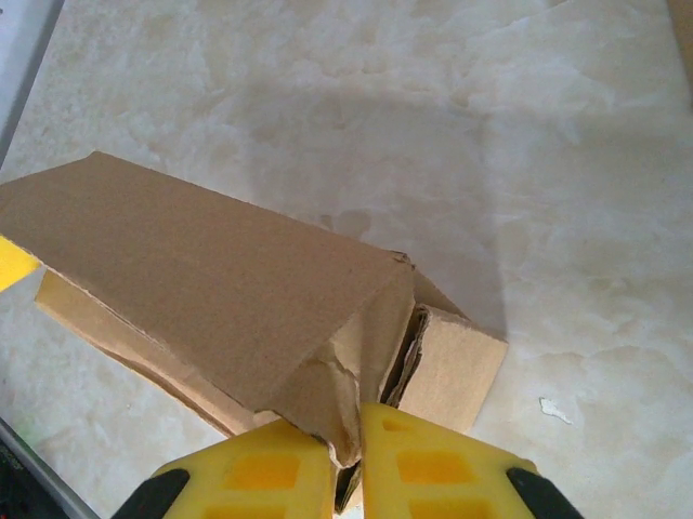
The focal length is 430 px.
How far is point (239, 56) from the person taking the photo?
1.217 feet

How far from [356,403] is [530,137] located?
0.709ft

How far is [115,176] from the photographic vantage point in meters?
0.14

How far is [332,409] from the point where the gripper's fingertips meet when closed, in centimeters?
2.0

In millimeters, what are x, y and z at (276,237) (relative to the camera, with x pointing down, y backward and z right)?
(-7, -106, -17)

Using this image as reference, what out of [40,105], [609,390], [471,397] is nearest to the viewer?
[471,397]

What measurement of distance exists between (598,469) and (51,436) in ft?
1.43

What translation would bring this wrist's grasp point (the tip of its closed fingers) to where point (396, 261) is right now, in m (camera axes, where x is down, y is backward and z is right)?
(-0.036, -0.003, 0.011)

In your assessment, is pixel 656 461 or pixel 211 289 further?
pixel 656 461

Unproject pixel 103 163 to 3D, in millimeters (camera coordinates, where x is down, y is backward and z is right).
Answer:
(-37, -157, -90)

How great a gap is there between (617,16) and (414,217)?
0.16m

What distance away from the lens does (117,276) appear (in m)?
0.10

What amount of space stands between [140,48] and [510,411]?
0.48m

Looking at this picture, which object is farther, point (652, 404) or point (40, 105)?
point (40, 105)

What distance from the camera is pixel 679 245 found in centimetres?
20.1

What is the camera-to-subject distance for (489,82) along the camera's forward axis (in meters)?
0.26

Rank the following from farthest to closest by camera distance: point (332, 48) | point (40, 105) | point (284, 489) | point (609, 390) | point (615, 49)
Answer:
point (40, 105) → point (332, 48) → point (615, 49) → point (609, 390) → point (284, 489)

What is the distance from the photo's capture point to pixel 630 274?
208 mm

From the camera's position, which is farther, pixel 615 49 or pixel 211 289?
pixel 615 49

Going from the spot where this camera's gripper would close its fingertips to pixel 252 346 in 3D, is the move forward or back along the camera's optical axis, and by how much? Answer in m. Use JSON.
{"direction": "back", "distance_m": 0.019}

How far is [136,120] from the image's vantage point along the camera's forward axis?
422 mm

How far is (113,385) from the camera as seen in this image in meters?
0.36

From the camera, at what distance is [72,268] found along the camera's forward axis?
0.10m

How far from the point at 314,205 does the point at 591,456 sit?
21.8cm

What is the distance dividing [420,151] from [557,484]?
20.0 cm

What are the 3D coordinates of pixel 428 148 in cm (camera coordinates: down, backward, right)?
(-7.4, -27.1, 5.2)

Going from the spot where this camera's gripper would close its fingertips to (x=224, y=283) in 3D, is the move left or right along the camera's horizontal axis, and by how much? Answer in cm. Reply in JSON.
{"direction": "left", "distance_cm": 2.6}
